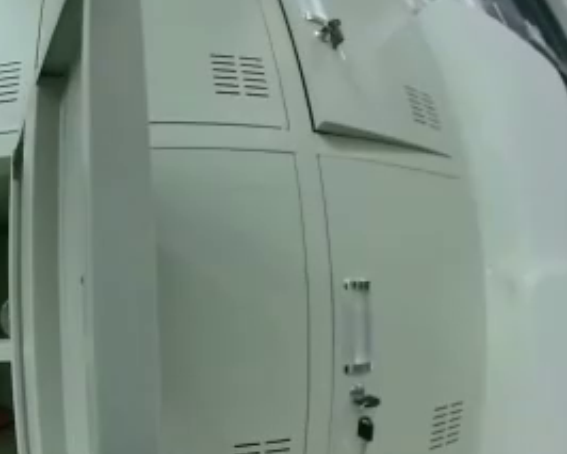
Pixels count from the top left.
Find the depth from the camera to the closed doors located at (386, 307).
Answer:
About 416 mm.
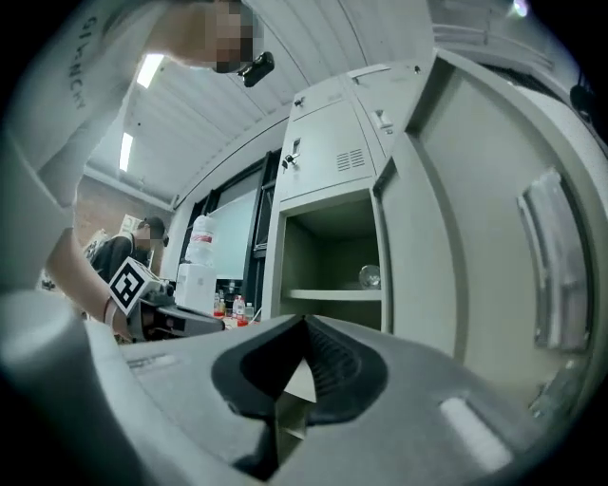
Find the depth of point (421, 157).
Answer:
About 127 mm.
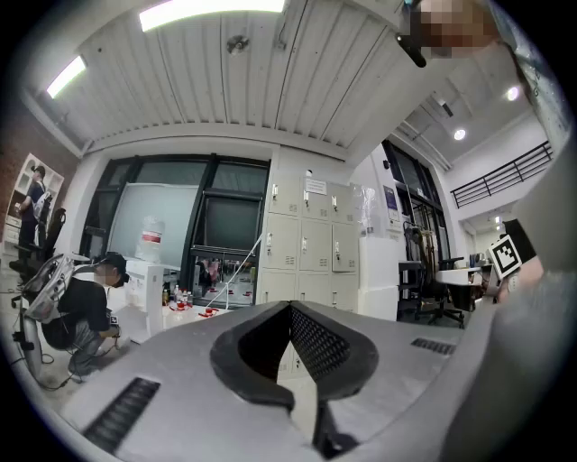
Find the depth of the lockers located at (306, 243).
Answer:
About 1144 mm.
